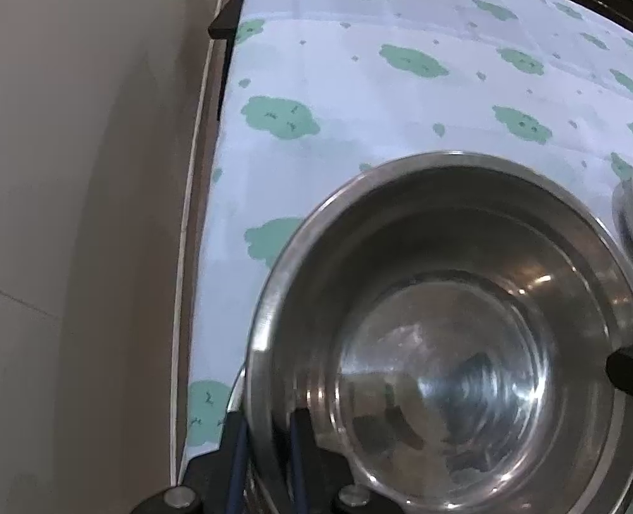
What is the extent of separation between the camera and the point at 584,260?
0.489 ft

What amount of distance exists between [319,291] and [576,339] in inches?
5.25

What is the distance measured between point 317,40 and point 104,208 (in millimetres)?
433

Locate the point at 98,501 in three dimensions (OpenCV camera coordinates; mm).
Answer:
(-334, 371, 440)

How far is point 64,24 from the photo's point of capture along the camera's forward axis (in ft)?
1.336

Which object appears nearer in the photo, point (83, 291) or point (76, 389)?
point (76, 389)

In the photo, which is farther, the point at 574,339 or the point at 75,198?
the point at 75,198

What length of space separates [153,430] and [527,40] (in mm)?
966

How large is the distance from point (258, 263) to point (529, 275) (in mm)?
175

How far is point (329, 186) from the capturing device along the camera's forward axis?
294 mm

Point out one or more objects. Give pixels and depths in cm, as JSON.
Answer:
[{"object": "big steel bowl", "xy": [452, 373], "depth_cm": 17.4}, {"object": "table", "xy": [408, 82], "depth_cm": 34.6}]

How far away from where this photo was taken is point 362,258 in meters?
0.159

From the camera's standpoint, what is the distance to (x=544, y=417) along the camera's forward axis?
0.162 m

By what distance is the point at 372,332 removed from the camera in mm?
176

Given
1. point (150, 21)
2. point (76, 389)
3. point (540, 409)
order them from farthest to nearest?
point (150, 21) > point (76, 389) > point (540, 409)

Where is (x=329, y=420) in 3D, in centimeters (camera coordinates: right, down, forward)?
(0.7, 7.1, 15.8)

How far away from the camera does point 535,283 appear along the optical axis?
0.566 feet

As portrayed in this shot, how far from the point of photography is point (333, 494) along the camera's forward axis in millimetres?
75
